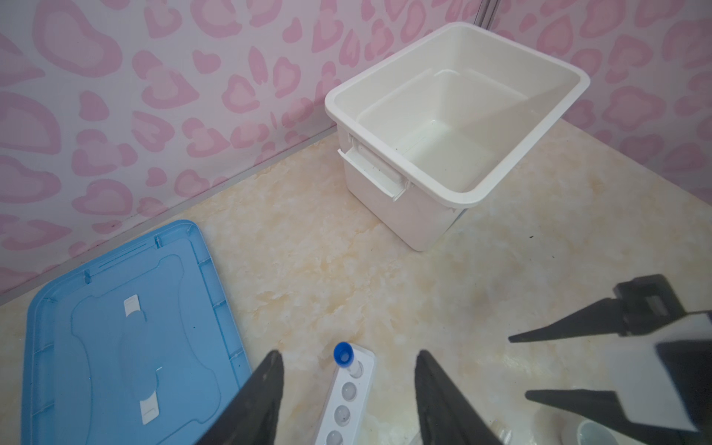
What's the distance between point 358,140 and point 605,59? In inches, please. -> 23.9
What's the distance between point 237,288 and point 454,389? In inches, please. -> 14.8
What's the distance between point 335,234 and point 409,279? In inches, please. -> 5.5
